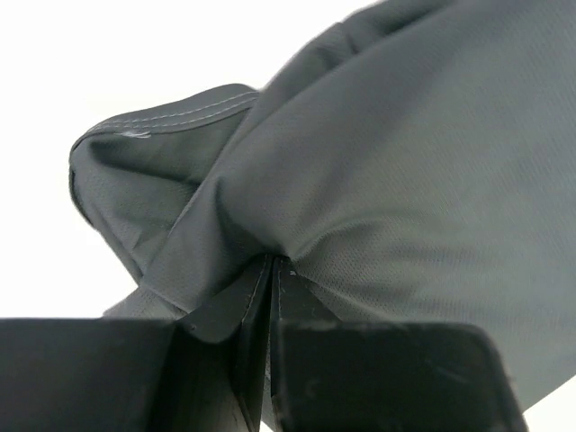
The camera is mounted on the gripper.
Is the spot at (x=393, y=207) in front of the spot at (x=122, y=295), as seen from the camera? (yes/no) yes
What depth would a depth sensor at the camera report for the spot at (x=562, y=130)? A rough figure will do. 12 cm
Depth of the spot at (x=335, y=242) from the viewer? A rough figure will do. 13 cm
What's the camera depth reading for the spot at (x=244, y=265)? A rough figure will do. 13 cm
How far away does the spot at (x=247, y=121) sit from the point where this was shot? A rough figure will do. 12 cm
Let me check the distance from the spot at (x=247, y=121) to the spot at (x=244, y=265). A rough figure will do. 5 cm
